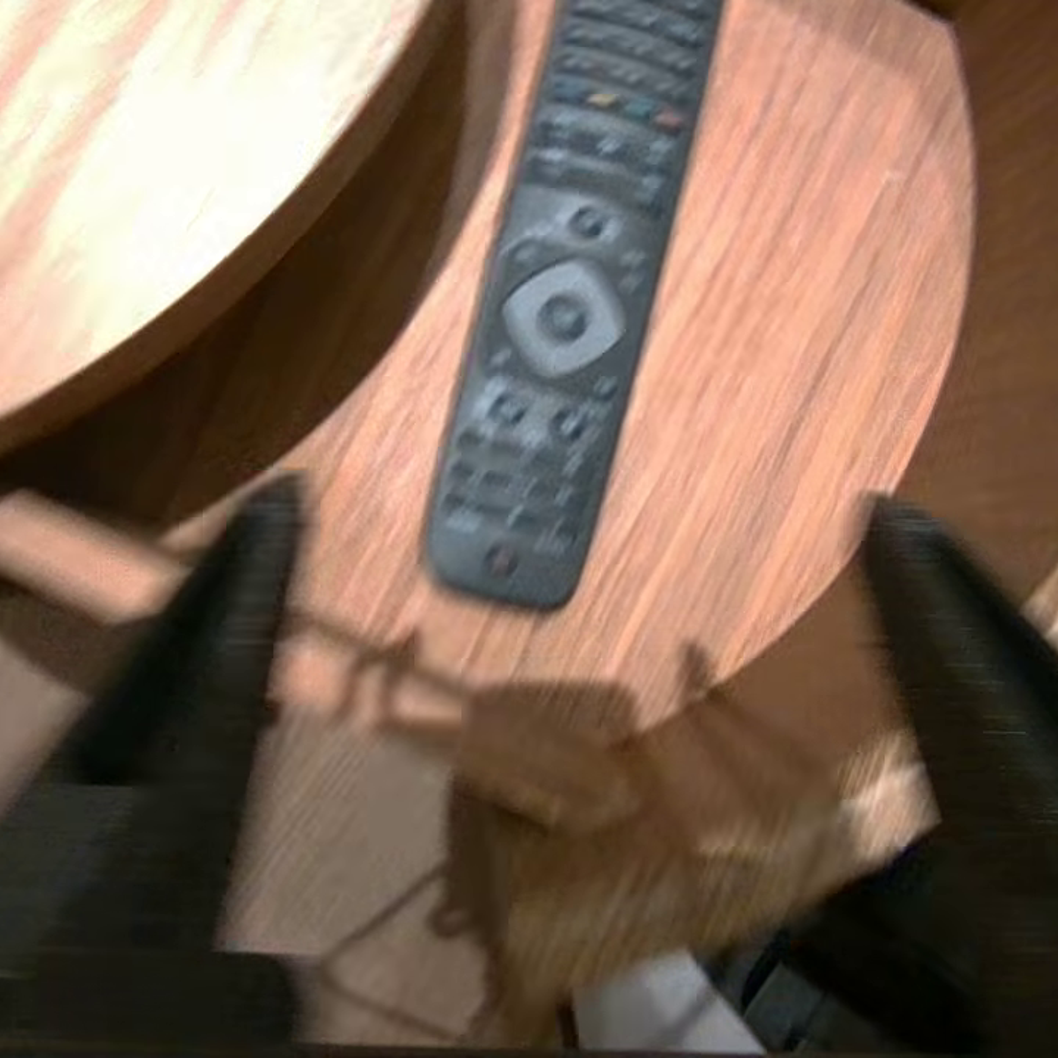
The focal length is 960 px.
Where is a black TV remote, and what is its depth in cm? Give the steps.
Position in the image: (550, 362)
Edge pixels: (489, 271), (650, 311)
Size in pixels = √((650 - 489)² + (311 - 271)²) = 166 px
Real size ≈ 4.9 cm
Distance from the camera = focal length · real size / size in pixels = 960 · 4.9 / 166 = 28.3 cm
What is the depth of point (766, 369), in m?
0.292
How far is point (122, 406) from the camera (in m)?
0.276
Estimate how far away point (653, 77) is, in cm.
28.5
